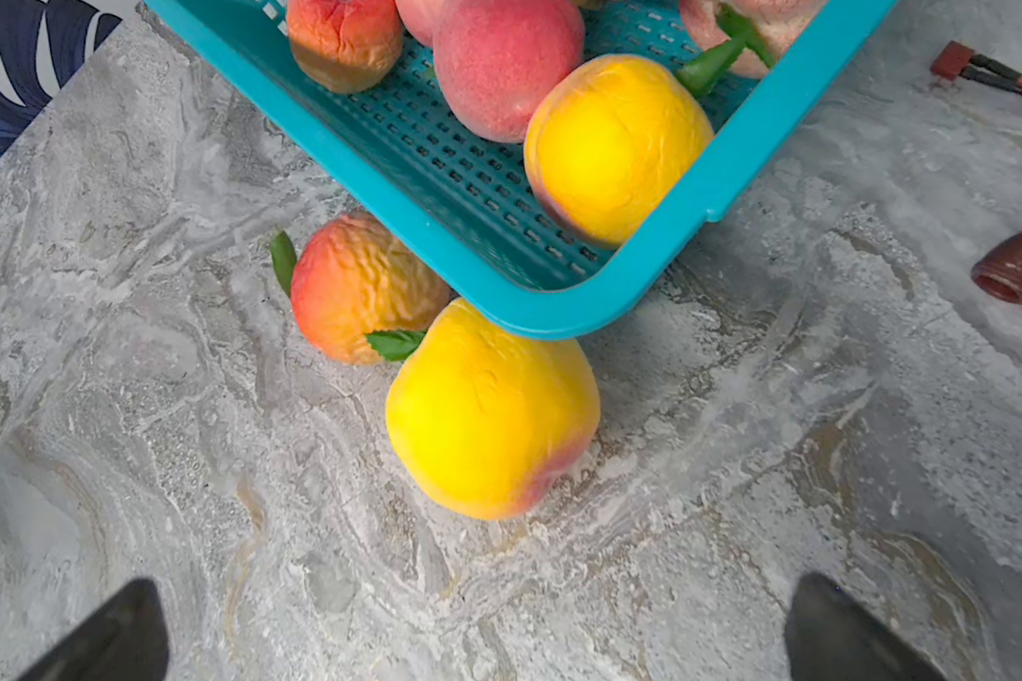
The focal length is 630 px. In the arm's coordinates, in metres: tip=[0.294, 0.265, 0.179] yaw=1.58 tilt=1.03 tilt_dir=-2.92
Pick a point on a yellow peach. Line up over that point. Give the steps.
Yellow peach: pixel (493, 410)
Going straight down, the gripper lands at: (631, 638)
Gap right in the picture ≈ -0.031 m
Gap up in the picture ≈ 0.062 m
Picture right, in the arm's axes = (cos(yaw), sin(yaw)) = (cos(1.58), sin(1.58)) = (-0.009, 1.000)
Picture up, in the arm's axes = (-sin(yaw), cos(yaw)) = (-1.000, -0.009)
Move = gap right × picture right + gap up × picture up = -0.031 × (-0.009, 1.000) + 0.062 × (-1.000, -0.009) = (-0.062, -0.032) m
Target = tip + move = (0.294, 0.265) + (-0.062, -0.032) = (0.232, 0.233) m
Distance to move = √((-0.062)² + (-0.032)²) = 0.070 m
Lined up already (within 0.02 m)? 0.070 ≥ 0.02, so no
